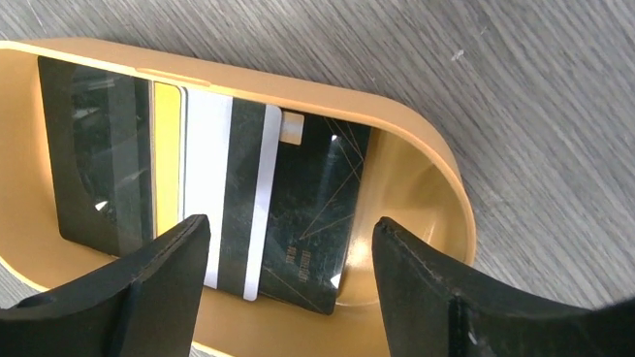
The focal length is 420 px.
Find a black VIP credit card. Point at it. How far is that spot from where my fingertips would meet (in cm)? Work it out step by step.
Where the fingertips would meet: pixel (288, 225), depth ~ 14.9 cm
Black VIP credit card: pixel (320, 164), depth ~ 14.9 cm
Ahead = object depth - fingertip depth = 14.9 - 14.9 = 0.0 cm
Right of the fingertips ~ 1.1 cm
Down from the fingertips ~ -2.1 cm
Straight-line distance = sqrt(ahead**2 + right**2 + down**2) = sqrt(0.0**2 + 1.1**2 + (-2.1)**2) = 2.4 cm
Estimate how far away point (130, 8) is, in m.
0.17
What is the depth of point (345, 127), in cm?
14.3
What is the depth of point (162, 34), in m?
0.17
